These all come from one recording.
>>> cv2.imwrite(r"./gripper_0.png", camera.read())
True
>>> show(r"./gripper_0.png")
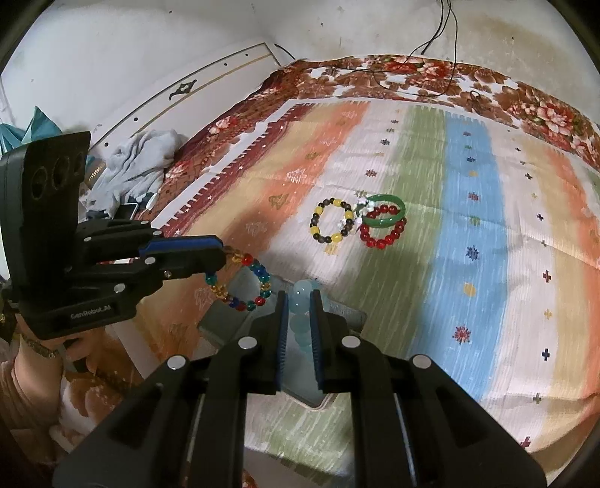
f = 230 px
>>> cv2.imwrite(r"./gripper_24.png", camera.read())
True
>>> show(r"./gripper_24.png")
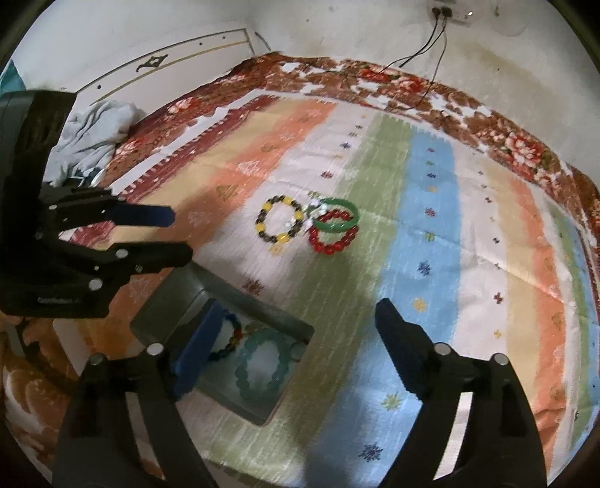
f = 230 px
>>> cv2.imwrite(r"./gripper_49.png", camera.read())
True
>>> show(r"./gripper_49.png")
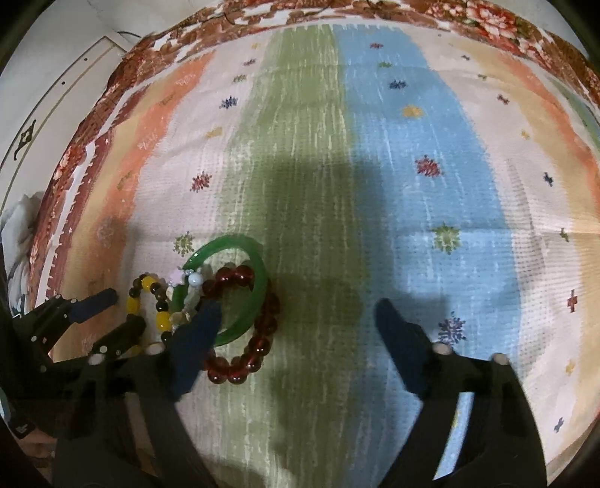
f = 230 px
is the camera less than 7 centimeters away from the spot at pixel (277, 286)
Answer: no
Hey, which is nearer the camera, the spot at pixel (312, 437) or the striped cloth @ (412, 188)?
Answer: the spot at pixel (312, 437)
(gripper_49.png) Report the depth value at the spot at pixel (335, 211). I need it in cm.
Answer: 15.1 centimeters
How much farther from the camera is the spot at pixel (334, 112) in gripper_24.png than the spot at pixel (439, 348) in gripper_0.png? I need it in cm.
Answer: 36.2 centimeters
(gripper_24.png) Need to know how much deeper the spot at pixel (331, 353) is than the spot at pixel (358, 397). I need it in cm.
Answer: 3.2 centimeters
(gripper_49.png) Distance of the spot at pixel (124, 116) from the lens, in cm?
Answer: 31.9 centimeters
